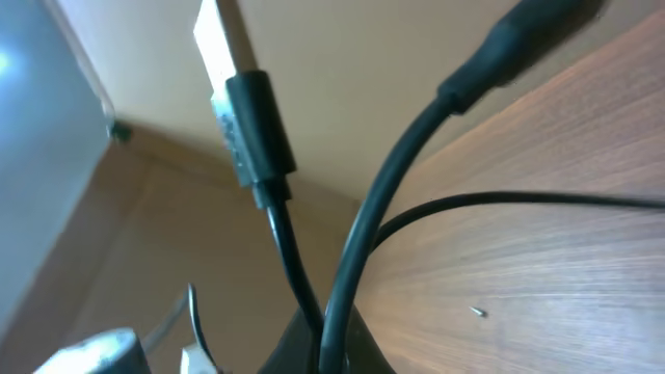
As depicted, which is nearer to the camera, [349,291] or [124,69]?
[349,291]

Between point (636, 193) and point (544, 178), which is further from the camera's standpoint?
point (544, 178)

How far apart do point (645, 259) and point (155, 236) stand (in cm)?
94.5

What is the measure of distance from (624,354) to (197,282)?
0.853m

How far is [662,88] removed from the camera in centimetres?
28.8

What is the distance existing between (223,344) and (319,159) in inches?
20.75

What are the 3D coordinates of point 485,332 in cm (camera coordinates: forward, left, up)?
(36.9, -17.3, -16.2)

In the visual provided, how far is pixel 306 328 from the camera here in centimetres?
7.2

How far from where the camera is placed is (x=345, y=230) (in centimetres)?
102.2

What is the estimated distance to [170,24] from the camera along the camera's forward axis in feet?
1.853

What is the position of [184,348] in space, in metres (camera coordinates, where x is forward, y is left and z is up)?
(0.808, 0.350, -0.393)

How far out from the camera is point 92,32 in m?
0.654

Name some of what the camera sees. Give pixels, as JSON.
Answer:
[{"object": "thicker cable", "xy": [417, 140]}, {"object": "pale metal plug", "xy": [216, 44]}]

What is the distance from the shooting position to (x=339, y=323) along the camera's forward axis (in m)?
0.067

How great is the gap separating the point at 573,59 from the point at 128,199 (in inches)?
38.65

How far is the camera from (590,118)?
34.5 cm

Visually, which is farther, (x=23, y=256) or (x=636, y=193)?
(x=23, y=256)

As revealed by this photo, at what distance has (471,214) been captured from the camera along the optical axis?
1.559 ft
